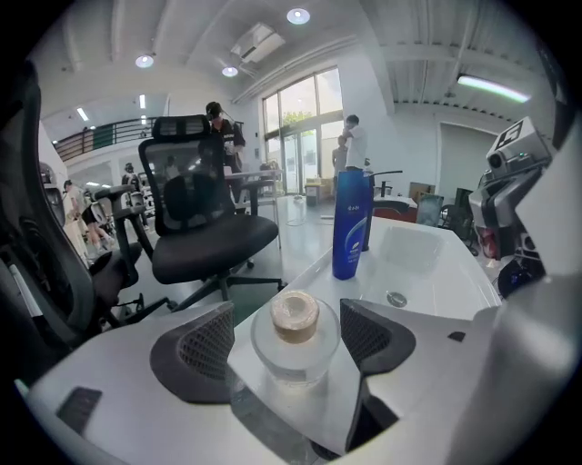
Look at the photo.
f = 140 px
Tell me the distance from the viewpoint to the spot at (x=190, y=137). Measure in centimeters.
62.0
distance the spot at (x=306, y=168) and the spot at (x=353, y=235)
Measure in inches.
189.9
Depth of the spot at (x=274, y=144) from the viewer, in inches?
186.2
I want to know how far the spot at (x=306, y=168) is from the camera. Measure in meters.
4.434
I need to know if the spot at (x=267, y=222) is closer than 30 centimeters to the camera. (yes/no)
No.
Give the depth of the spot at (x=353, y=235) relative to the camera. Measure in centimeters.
20.1
